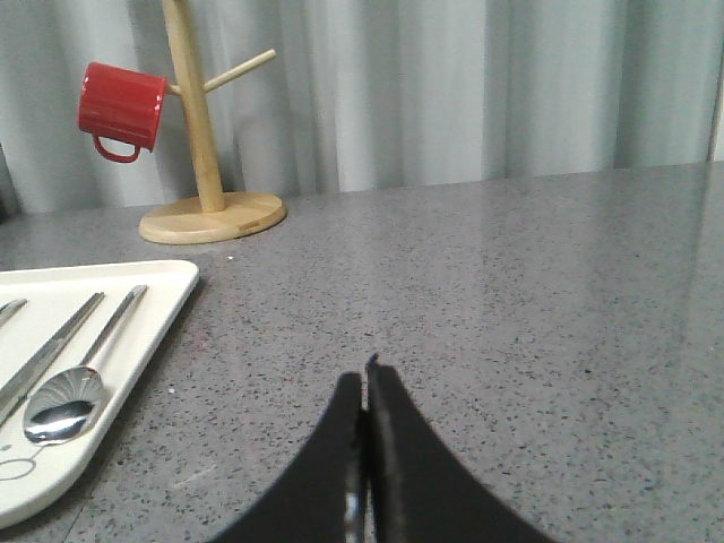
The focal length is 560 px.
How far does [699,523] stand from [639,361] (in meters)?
0.108

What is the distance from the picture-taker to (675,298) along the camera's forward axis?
362 millimetres

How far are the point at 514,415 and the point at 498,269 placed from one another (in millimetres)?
177

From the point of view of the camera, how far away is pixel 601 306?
1.181ft

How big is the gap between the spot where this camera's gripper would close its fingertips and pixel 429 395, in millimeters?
176

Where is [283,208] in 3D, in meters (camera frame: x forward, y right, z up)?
(0.590, -0.080, 0.053)

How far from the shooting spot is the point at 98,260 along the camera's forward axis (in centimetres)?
51.1

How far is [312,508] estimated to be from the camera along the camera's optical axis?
68mm

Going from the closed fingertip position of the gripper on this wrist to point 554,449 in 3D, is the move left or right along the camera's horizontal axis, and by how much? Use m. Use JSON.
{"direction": "right", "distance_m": 0.082}

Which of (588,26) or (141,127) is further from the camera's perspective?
(588,26)

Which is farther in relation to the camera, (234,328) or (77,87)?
(77,87)

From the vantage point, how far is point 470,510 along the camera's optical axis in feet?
0.218

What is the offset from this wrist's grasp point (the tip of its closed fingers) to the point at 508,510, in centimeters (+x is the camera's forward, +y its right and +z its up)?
(-4.9, 1.5, 0.2)

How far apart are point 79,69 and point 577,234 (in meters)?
0.558

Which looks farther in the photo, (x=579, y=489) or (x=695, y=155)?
(x=695, y=155)

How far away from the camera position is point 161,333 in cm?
34.6

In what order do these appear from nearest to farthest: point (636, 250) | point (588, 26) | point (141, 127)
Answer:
point (636, 250) < point (141, 127) < point (588, 26)

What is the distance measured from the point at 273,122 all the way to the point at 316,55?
90 mm

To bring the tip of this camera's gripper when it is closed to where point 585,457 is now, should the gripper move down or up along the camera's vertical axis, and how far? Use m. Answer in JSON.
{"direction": "down", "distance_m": 0.052}

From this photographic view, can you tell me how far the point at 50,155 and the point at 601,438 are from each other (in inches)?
26.39

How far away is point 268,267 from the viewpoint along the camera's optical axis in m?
0.464

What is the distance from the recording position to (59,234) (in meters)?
0.597

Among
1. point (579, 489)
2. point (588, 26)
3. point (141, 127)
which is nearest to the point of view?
point (579, 489)

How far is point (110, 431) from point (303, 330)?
12.5cm

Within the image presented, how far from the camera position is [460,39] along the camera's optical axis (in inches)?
24.23

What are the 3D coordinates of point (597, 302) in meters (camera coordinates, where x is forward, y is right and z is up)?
(0.365, 0.156, -0.029)

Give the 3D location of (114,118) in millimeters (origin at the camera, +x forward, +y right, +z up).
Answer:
(511, -221, 127)
